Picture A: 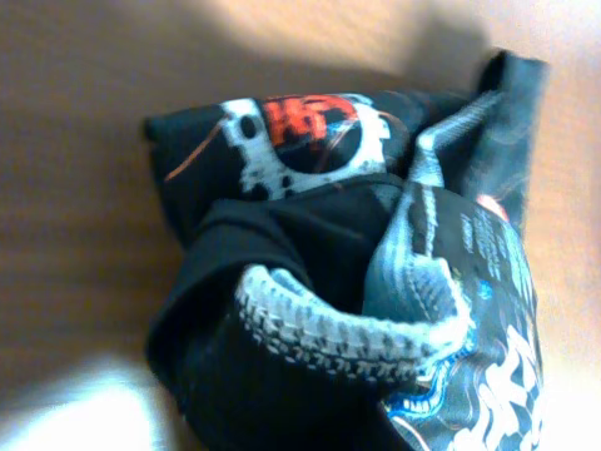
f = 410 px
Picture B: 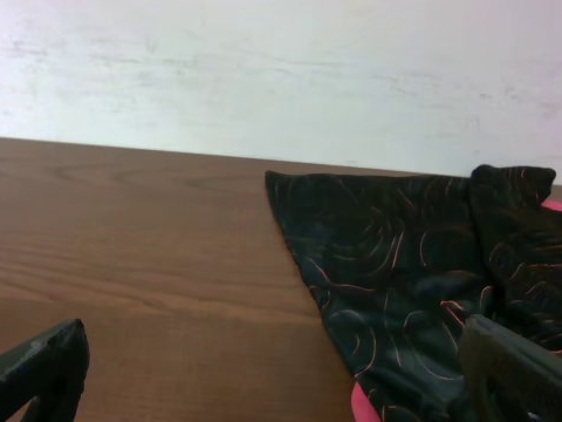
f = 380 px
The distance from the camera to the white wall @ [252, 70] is 0.548 m.
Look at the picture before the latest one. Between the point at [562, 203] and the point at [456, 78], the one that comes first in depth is the point at [456, 78].
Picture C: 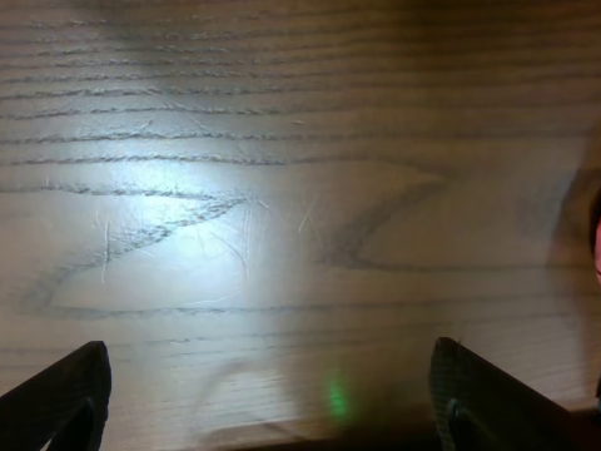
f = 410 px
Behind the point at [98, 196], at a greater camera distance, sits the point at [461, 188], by 0.029 m.
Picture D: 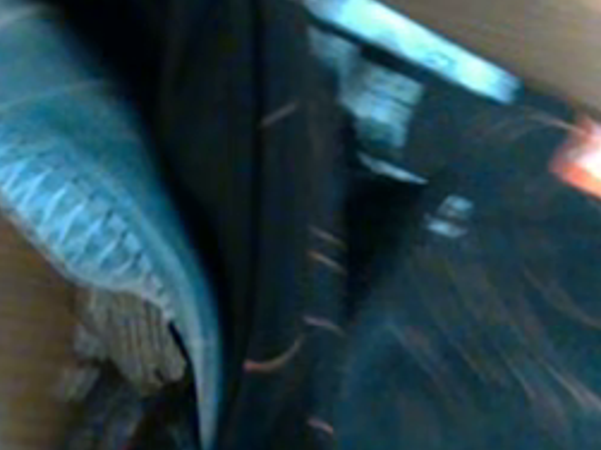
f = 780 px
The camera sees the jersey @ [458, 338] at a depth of 0.219 m.
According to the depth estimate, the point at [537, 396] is 0.230 m from the camera.
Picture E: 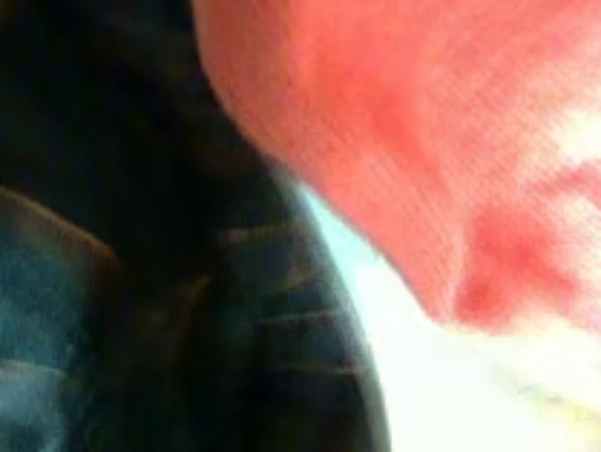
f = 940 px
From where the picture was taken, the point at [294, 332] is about 0.105 m away.
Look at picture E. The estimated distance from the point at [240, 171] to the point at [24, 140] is 0.021 m.
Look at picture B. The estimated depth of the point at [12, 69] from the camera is 0.563 m.
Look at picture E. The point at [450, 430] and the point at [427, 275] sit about 0.033 m from each other.
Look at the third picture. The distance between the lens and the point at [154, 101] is 0.134 m.
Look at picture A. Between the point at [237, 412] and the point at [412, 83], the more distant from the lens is the point at [412, 83].
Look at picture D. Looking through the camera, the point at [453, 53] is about 0.208 m away.
